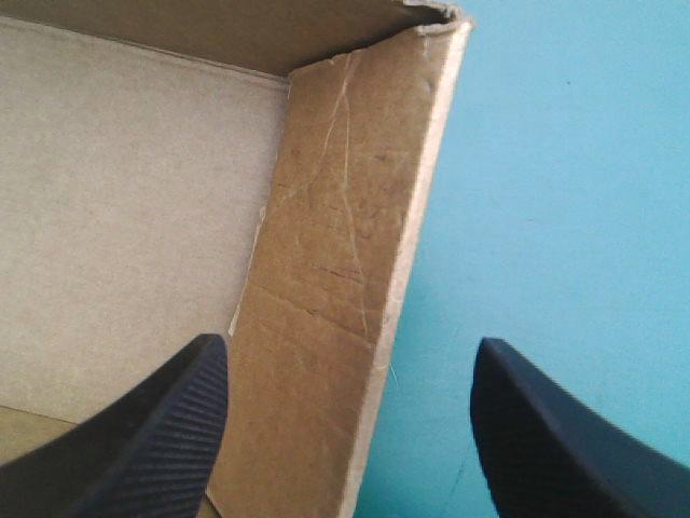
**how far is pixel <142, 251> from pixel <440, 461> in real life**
164 mm.

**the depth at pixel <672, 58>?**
251 mm.

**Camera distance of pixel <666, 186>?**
249 mm.

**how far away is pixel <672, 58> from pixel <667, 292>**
109 mm.

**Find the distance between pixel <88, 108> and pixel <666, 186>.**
266 mm.

